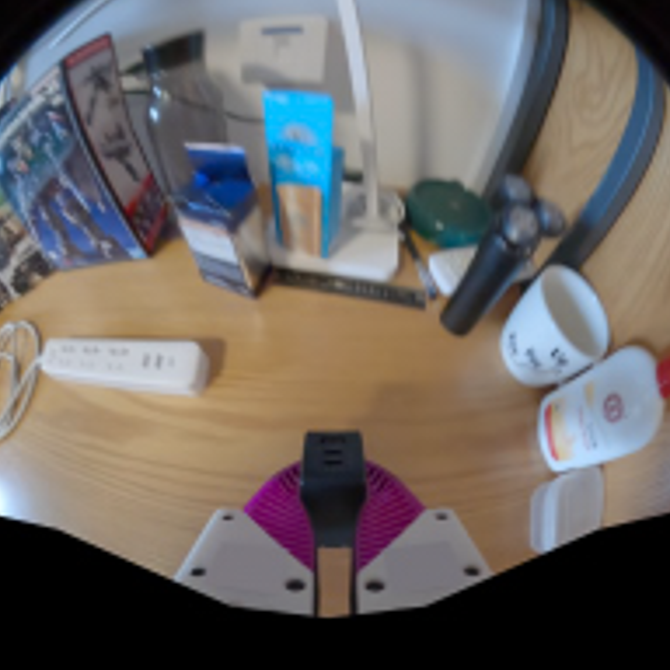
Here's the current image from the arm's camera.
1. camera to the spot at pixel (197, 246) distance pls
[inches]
About 9.6 inches.
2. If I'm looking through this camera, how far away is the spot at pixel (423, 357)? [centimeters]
Roughly 27.4 centimeters.
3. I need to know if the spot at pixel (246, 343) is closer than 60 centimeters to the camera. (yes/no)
yes
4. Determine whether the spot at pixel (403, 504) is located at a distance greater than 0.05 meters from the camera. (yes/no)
yes
